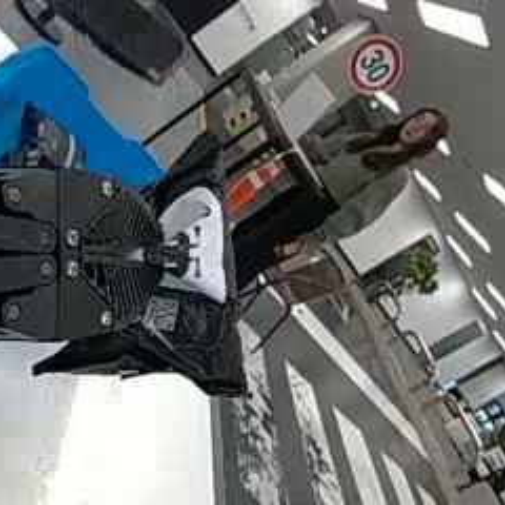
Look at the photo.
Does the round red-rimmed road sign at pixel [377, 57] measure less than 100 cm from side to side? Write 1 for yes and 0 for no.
1
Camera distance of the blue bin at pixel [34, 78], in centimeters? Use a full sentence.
Seen from the camera, the blue bin at pixel [34, 78] lies at a depth of 54.9 cm.
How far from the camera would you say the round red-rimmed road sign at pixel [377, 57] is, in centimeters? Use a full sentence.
Relative to the camera, the round red-rimmed road sign at pixel [377, 57] sits at a depth of 356.6 cm.
